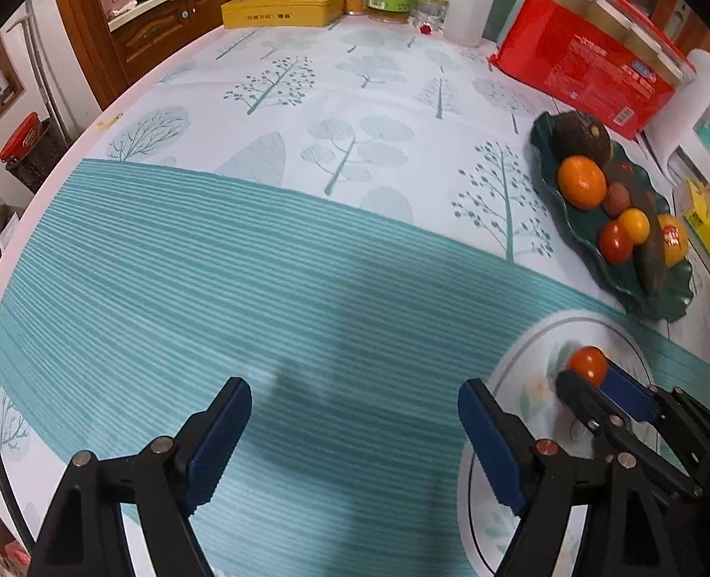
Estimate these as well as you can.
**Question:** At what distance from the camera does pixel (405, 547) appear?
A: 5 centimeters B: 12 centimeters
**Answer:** B

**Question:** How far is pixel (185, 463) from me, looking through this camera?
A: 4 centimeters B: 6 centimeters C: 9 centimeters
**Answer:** B

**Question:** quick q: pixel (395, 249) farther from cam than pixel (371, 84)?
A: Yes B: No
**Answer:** B

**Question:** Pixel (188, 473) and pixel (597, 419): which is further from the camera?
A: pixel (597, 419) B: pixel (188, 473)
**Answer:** A

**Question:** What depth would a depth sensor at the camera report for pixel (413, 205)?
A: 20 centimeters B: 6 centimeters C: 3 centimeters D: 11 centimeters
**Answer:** A

